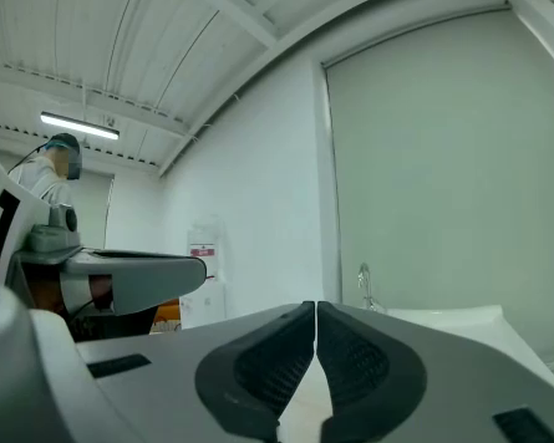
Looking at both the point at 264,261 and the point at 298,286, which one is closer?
the point at 298,286

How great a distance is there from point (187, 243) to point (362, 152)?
1.487m

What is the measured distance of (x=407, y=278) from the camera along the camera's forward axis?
2.393 ft

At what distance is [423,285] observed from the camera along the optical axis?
2.204 feet

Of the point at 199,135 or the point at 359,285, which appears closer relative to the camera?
the point at 359,285

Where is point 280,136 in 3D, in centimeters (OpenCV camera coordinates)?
(1.3, -59.3, 124.2)

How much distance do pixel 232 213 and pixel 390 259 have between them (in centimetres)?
123.1

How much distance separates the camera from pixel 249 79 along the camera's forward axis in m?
1.575

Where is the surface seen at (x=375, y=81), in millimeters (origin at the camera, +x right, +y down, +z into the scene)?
(600, -909, 914)

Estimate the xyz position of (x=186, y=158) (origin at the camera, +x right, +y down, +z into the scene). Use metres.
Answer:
(-1.514, -0.999, 2.933)

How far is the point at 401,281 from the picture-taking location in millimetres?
750

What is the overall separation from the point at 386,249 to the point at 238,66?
2.094 m

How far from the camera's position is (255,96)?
5.231ft

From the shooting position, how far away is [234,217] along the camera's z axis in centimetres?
154.2

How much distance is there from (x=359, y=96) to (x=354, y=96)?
0.126 ft

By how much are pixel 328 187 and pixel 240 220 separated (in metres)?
0.741

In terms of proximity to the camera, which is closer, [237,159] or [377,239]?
[377,239]

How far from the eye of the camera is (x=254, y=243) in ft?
4.306

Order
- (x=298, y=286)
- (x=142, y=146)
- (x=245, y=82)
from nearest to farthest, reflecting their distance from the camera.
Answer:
(x=298, y=286), (x=245, y=82), (x=142, y=146)

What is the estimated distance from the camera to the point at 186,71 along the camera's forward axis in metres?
1.613

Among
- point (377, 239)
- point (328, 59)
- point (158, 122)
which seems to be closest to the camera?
point (377, 239)

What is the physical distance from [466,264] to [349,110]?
1109mm

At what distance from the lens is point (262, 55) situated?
128.7 centimetres
